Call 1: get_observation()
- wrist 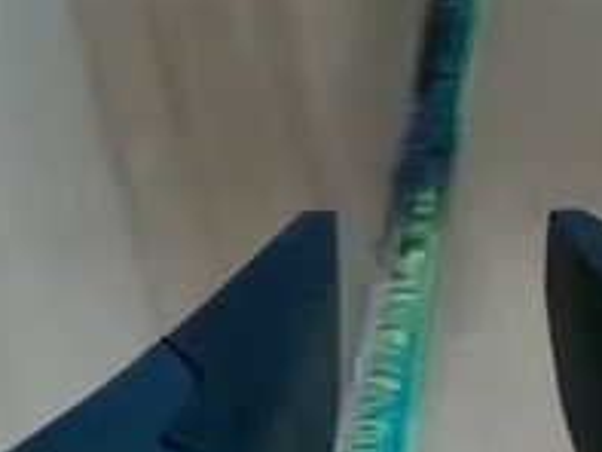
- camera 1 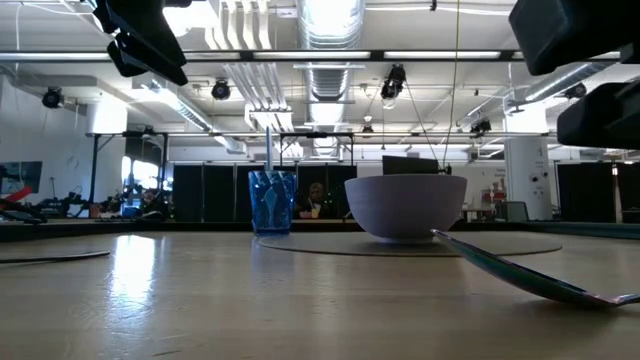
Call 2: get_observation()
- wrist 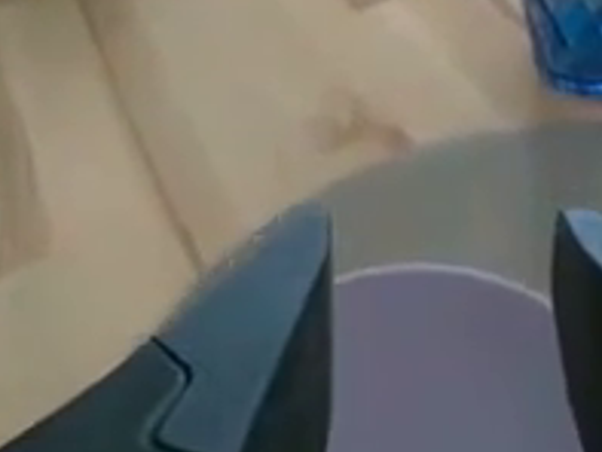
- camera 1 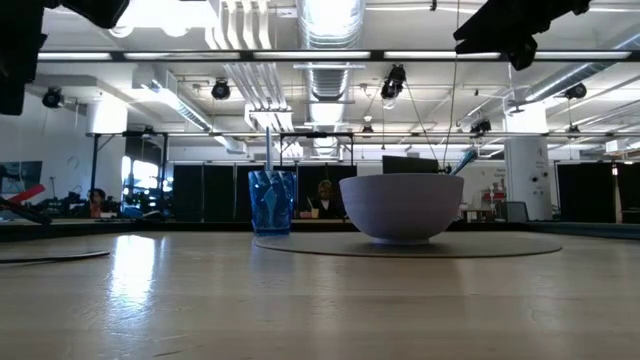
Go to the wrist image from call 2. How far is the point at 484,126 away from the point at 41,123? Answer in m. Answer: Roughly 0.248 metres.
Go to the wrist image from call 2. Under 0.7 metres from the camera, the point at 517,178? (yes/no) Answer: Yes.
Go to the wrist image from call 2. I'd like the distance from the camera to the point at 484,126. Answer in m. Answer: Roughly 0.487 metres.
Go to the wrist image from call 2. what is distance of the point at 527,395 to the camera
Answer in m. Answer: Roughly 0.342 metres.
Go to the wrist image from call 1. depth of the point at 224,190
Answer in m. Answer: Roughly 0.121 metres.
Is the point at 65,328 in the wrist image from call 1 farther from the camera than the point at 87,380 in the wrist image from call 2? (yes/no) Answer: No.
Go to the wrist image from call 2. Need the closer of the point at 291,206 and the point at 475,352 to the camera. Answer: The point at 475,352.
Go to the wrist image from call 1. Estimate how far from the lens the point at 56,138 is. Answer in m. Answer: Roughly 0.122 metres.
